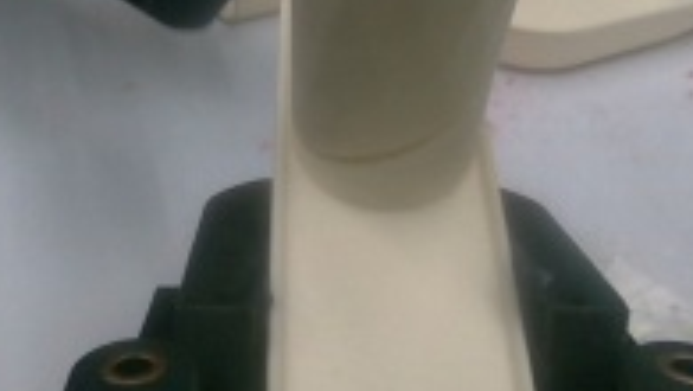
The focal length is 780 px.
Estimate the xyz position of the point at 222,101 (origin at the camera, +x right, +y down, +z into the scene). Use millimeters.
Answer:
(-43, -32, 264)

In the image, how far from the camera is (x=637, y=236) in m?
0.23

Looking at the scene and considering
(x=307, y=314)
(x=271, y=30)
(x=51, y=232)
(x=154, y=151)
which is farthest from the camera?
(x=271, y=30)

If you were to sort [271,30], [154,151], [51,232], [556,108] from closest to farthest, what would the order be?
[51,232] → [154,151] → [556,108] → [271,30]

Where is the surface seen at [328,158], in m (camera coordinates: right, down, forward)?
(-0.002, -0.005, 0.099)

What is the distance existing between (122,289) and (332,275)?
135mm

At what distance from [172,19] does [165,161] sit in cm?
5.5

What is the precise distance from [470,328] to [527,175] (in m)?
0.17

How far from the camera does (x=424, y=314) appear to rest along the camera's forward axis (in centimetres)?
8.6

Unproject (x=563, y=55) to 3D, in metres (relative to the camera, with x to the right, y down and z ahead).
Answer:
(0.074, -0.048, 0.273)

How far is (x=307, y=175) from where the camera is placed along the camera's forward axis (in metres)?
0.10

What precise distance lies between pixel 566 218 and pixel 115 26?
17.9cm

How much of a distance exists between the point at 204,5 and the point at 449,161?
12.4 cm

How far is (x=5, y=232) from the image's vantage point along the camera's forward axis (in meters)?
0.22

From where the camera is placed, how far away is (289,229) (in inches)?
3.66

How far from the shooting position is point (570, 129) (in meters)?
0.26

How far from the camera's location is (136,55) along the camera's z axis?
281mm

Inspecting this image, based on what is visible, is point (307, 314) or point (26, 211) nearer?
point (307, 314)

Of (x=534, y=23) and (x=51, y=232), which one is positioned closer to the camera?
(x=51, y=232)

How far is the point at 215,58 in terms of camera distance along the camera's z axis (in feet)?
0.92

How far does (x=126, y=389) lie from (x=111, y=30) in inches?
9.73

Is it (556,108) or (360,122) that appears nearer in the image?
(360,122)

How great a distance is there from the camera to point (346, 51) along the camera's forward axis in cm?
8.5
